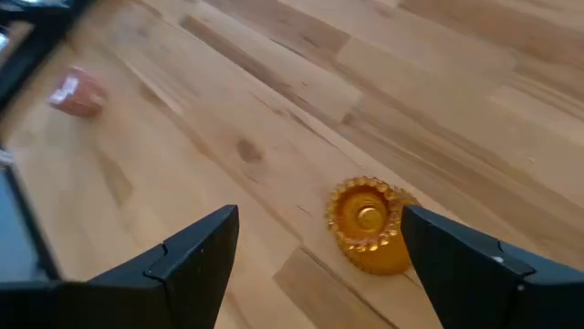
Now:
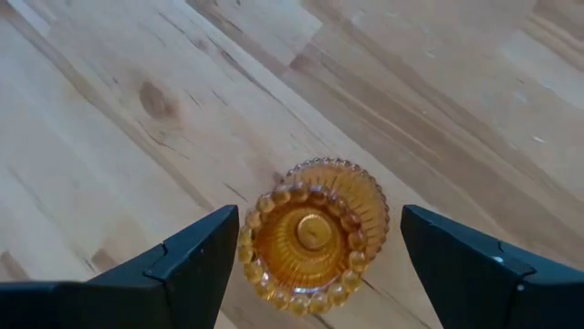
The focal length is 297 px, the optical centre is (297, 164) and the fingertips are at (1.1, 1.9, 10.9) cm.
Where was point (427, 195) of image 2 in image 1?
[450, 206]
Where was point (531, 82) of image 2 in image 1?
[520, 119]
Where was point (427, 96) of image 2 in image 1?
[445, 136]
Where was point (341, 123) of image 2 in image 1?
[384, 160]
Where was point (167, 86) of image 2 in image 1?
[257, 141]
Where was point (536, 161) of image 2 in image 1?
[533, 176]
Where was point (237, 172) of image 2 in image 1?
[307, 197]
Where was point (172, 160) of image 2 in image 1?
[258, 191]
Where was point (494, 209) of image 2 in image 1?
[504, 214]
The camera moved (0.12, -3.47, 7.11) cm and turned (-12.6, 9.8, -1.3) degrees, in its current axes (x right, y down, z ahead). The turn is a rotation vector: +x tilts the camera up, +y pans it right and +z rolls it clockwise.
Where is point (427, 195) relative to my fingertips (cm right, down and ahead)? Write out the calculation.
In image 1: (450, 206)
Lens distortion: small
Without the rotation = (450, 206) rotated by (12.6, -9.8, 1.3) degrees = (389, 142)
Shift in y = 142 - 195 = -53 px
Pixels from centre = 142 - 164 = -22 px
Depth = (focal length × move down - pixels from centre × move ahead) / shift = (297 × (-3.47) - (-22) × 7.11) / (-53) = (-1030.59 - (-156.42)) / (-53) = -874.17 / (-53) = 16.5 cm
Right of the camera = (x - centre x) × depth / focal length = (427 - 297) × 16.5 / 297 = 7.2 cm
Down from the camera = (y - centre y) × depth / focal length = (195 - 164) × 16.5 / 297 = 1.7 cm
From the fingertips = (right, down, depth) - fingertips = (7.2, 1.7, 16.5) - (1.1, 1.9, 10.9) = (6.1, -0.2, 5.6) cm
Between the fingers? no
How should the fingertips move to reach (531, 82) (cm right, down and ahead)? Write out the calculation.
In image 1: (520, 119)
Lens distortion: small
Without the rotation = (520, 119) rotated by (12.6, -9.8, 1.3) degrees = (460, 62)
Shift in x = 460 - 531 = -71 px
Pixels from centre = 460 - 297 = 163 px
Depth = (focal length × move right - pixels from centre × move ahead) / shift = (297 × 0.12 - 163 × 7.11) / (-71) = (35.64 - 1158.93) / (-71) = -1123.29 / (-71) = 15.8 cm
Right of the camera ≈ 12.6 cm
Down from the camera ≈ -4.4 cm
From the fingertips = (right, down, depth) - fingertips = (12.6, -4.4, 15.8) - (1.1, 1.9, 10.9) = (11.5, -6.3, 4.9) cm
Between the fingers? no
